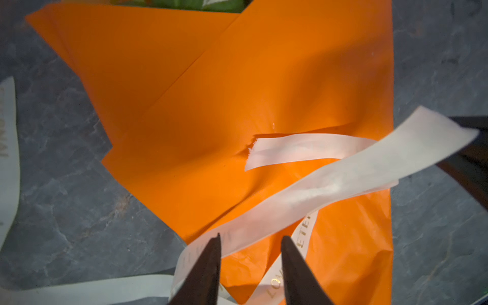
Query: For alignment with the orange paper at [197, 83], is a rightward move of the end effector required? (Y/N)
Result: N
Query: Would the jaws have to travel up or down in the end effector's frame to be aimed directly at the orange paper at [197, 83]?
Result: Up
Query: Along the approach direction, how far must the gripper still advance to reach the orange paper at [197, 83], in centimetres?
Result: About 7.7 centimetres
